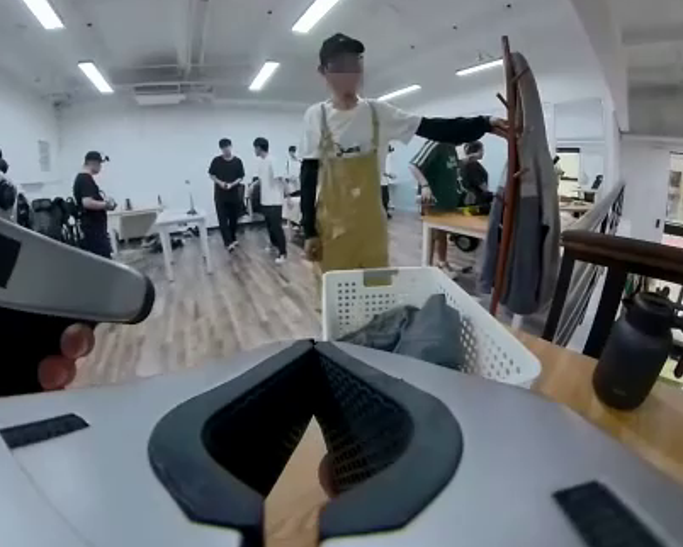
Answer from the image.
quick q: the point at (141, 199) under 1.8 m from the cam?
(A) Yes
(B) No
(B)
Which one is deeper in the image, the point at (133, 169) or the point at (192, 328)?
(A) the point at (192, 328)
(B) the point at (133, 169)
(B)
The point at (150, 114) is how far from the camera?
(A) 1.96 m
(B) 3.24 m
(B)
The point at (201, 186) or the point at (255, 303): which one is nearer the camera?
(A) the point at (201, 186)
(B) the point at (255, 303)
(B)
how far apart the point at (133, 169) and the point at (104, 102)
(A) 2.23 m
(B) 1.39 m
(C) 0.86 m
(B)
